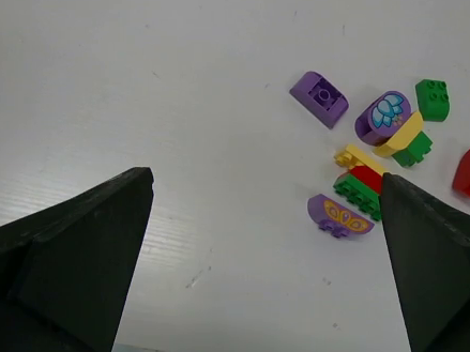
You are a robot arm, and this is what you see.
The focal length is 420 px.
> Determine whether the green base brick at (417, 150) is within 0.15 metres of the end-effector fingertips.
Nope.
> Q: how far are the fingertips from the small green brick at (431, 91)? No need to be exact. Reply in plain English.
I'd put it at 0.41 metres.
